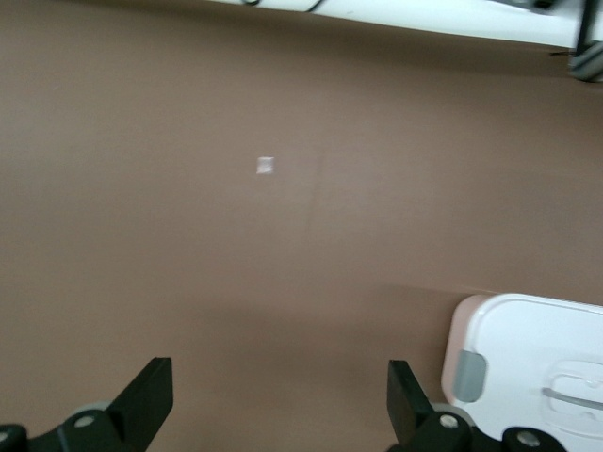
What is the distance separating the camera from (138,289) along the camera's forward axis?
0.656 meters

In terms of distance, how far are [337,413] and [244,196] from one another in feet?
1.360

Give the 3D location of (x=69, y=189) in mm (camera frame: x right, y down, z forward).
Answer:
(-430, -74, 662)

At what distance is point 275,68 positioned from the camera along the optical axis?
63.7cm

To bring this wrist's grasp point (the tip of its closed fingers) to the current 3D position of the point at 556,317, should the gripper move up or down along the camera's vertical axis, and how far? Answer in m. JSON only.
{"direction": "down", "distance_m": 0.052}

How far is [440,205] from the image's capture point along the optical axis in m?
0.622

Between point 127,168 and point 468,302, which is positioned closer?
point 468,302

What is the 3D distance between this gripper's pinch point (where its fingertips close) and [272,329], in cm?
49.2

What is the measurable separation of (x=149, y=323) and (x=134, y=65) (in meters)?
0.466

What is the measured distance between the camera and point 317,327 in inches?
25.05

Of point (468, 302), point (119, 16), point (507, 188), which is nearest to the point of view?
point (468, 302)

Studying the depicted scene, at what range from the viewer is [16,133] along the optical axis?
2.191ft

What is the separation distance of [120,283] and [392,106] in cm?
57.6

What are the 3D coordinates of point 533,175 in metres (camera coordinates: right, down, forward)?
(0.387, -0.092, 0.611)

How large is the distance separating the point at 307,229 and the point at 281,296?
12.6 cm

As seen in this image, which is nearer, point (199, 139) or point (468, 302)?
point (468, 302)

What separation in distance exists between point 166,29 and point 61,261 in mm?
462

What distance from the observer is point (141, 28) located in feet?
2.137

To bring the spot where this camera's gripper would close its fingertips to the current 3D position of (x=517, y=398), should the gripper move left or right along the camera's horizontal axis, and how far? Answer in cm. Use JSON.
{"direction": "right", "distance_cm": 29.1}

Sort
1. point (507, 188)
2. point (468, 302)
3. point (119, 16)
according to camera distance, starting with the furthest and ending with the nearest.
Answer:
point (119, 16) → point (507, 188) → point (468, 302)

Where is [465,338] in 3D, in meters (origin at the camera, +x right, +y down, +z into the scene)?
(0.216, 0.145, 0.486)

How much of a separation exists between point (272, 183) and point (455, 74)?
1.190ft

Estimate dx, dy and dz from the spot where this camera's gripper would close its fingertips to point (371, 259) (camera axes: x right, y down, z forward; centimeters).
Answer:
(12.6, -1.2, 46.5)

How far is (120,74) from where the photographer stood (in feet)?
2.147

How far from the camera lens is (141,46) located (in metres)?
0.652

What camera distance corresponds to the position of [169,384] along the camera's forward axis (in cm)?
16.2
